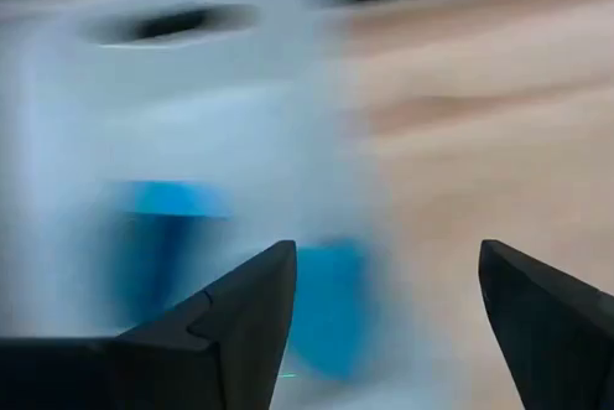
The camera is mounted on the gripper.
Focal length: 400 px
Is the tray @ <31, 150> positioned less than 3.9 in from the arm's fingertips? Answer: no
